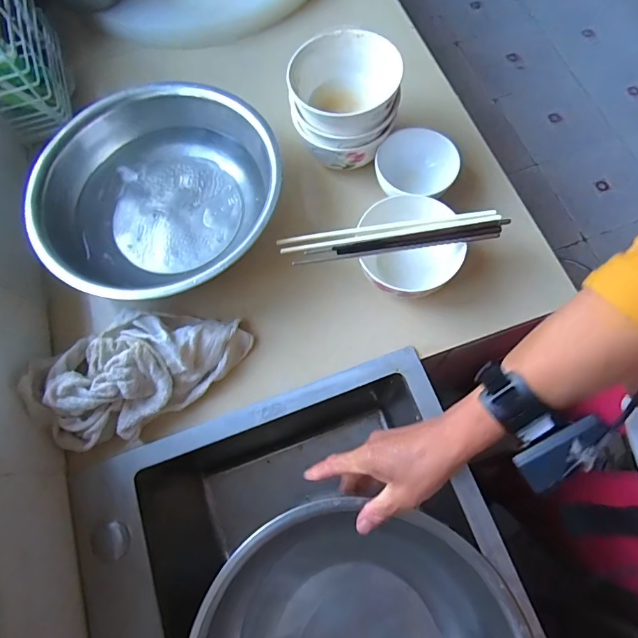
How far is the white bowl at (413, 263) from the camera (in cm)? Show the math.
Edge pixels: (359, 257), (465, 257)
Physical size ≈ 12.1 cm
Size in the image = 465 − 359 = 106 px
Focal length ≈ 420 px
Depth = focal length × physical size ÷ size in the image = 420 × 12.1 ÷ 106 = 47.9 cm
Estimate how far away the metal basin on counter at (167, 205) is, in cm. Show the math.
Edge pixels: (24, 192), (280, 192)
Physical size ≈ 30.7 cm
Size in the image = 280 − 24 = 256 px
Depth = focal length × physical size ÷ size in the image = 420 × 30.7 ÷ 256 = 50.4 cm
